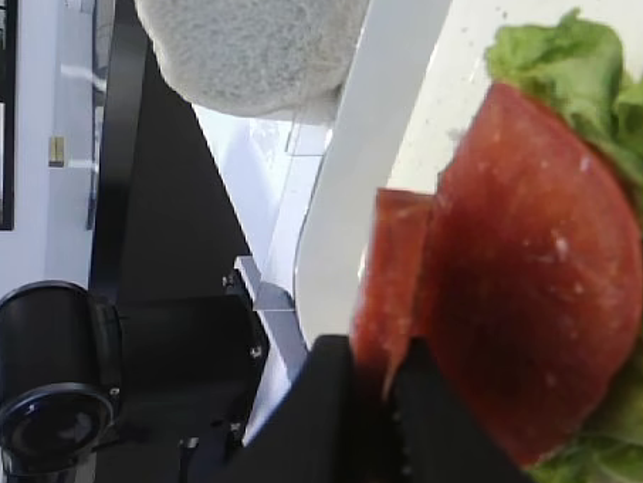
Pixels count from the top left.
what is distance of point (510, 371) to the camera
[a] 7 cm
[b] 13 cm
[b]
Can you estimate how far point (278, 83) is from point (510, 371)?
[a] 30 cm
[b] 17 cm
[b]
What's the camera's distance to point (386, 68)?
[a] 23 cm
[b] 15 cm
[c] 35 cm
[a]
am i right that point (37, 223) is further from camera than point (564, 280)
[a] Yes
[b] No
[a]
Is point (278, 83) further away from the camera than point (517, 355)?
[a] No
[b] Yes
[b]
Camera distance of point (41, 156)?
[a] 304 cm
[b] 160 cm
[b]
